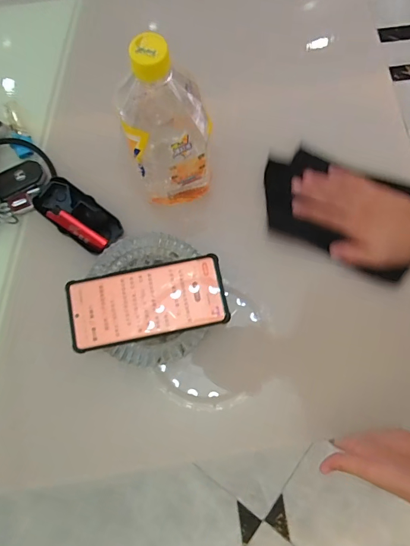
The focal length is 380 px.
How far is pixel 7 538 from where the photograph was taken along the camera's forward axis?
0.776m

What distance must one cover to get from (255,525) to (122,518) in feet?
0.930

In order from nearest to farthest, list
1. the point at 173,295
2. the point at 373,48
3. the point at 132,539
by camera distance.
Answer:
the point at 173,295 < the point at 132,539 < the point at 373,48

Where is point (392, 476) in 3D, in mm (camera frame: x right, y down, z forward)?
(169, 183, 338)

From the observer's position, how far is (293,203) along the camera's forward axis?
1.505ft

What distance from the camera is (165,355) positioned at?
1.317 feet

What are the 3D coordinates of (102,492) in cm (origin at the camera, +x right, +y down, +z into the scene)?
(-22.0, 47.1, 80.6)

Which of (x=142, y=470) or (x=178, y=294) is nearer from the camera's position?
(x=178, y=294)

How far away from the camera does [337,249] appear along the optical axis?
447 mm

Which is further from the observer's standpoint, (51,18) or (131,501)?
(131,501)

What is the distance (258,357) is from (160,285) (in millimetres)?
574

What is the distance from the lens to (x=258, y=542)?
78.8 cm

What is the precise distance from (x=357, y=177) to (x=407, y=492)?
34.1cm

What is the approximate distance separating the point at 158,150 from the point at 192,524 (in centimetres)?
76.5

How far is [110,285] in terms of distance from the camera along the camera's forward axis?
40.6 centimetres

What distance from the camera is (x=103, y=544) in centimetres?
78.7

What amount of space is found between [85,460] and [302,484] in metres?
0.474

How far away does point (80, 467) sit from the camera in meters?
0.812

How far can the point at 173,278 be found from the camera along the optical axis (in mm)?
408

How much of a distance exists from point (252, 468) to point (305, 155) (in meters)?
0.676

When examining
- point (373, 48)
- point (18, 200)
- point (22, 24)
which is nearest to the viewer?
point (18, 200)

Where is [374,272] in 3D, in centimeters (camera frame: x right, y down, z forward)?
(19.8, -0.1, 44.1)
